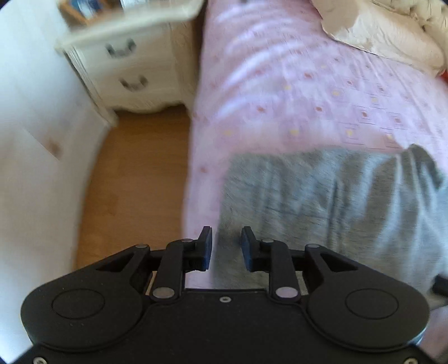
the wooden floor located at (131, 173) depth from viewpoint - 81.5 centimeters.
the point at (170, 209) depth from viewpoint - 75.1 centimeters.
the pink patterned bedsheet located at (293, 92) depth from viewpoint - 27.2 centimeters.
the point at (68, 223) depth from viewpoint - 66.8 centimeters.
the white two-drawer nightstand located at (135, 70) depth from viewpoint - 64.0 centimeters.
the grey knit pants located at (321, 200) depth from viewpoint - 17.8 centimeters.
